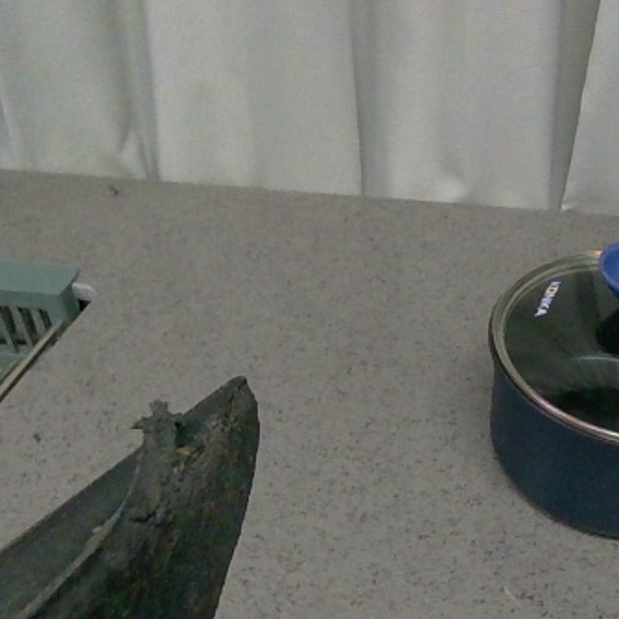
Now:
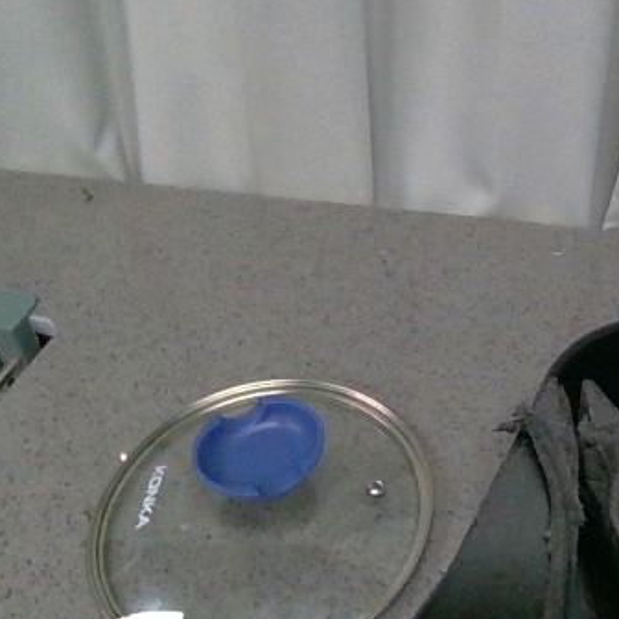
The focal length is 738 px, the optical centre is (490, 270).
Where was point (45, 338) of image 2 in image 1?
[84, 303]
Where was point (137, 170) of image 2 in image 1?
[156, 169]
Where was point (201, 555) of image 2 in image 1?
hidden
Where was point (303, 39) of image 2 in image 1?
[299, 51]
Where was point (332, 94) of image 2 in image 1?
[325, 98]
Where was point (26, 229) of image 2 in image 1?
[63, 218]
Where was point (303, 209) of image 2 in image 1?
[301, 198]
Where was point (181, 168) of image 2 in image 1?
[195, 166]
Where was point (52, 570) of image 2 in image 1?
[107, 463]
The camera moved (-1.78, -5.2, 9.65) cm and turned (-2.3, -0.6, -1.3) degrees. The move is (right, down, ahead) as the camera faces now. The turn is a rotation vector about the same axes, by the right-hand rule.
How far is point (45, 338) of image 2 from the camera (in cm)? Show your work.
In image 1: (84, 303)
Lens distortion: small
Corrected for the turn = (84, 303) rotated by (2.3, 0.6, 1.3) degrees = (94, 264)
Parallax in y = 264 - 338 = -74 px
Pixels from centre = 264 - 270 = -6 px
Depth = (focal length × move down - pixels from centre × move ahead) / parallax = (738 × (-5.2) - (-6) × 9.65) / (-74) = (-3837.6 - (-57.9)) / (-74) = -3779.7 / (-74) = 51.1 cm
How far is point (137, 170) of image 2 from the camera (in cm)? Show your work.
In image 1: (156, 169)
Lens distortion: small
Corrected for the turn = (156, 169) rotated by (2.3, 0.6, 1.3) degrees = (166, 132)
Parallax in y = 132 - 170 = -38 px
Pixels from centre = 132 - 270 = -138 px
Depth = (focal length × move down - pixels from centre × move ahead) / parallax = (738 × (-5.2) - (-138) × 9.65) / (-38) = (-3837.6 - (-1331.7)) / (-38) = -2505.9 / (-38) = 65.9 cm
